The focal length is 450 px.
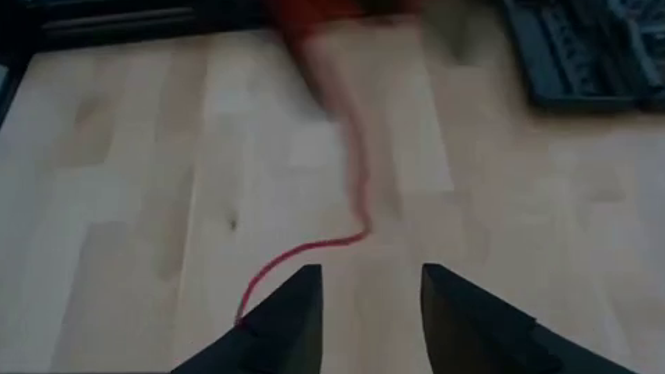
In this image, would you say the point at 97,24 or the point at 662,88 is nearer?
the point at 662,88

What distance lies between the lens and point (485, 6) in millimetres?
481

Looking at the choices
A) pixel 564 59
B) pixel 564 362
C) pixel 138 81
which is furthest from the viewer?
pixel 138 81

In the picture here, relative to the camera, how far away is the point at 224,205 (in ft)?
1.20

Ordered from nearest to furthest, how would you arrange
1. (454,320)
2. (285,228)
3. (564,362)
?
(564,362) → (454,320) → (285,228)

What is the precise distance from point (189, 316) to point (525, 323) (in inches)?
11.24

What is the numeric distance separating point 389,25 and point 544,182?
230 millimetres

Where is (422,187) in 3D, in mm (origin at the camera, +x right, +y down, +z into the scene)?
(72, 0, 363)

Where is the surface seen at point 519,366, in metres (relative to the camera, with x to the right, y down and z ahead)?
(0.026, 0.024, 0.060)

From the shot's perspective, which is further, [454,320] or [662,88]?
[662,88]

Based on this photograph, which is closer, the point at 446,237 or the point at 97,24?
the point at 446,237

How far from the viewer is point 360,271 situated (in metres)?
0.33

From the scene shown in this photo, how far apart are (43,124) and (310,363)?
457 mm

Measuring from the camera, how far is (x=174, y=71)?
1.515 feet

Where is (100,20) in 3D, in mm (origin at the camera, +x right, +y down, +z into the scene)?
(-254, -182, 497)

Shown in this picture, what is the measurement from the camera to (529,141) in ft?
1.25

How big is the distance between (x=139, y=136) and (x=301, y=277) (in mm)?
367

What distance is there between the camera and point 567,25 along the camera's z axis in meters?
0.44

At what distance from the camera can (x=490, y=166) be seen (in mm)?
369

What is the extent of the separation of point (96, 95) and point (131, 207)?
150 millimetres

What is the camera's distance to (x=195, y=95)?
440 millimetres

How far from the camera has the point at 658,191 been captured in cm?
34.4

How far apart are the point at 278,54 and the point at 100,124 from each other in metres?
0.18
